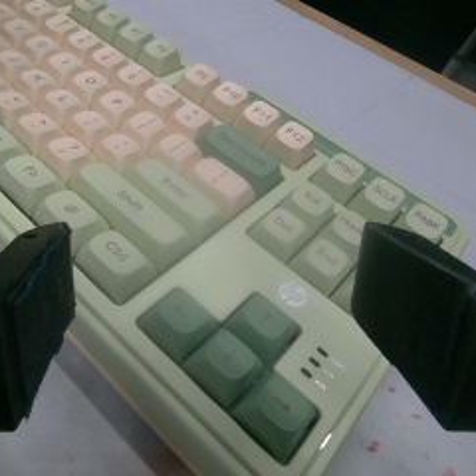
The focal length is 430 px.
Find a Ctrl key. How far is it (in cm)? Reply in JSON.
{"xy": [112, 262], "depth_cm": 13.8}
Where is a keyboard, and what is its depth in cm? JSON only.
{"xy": [48, 108], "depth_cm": 18.5}
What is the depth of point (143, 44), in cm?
22.6
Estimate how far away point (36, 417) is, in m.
0.130
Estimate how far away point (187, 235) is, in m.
0.152
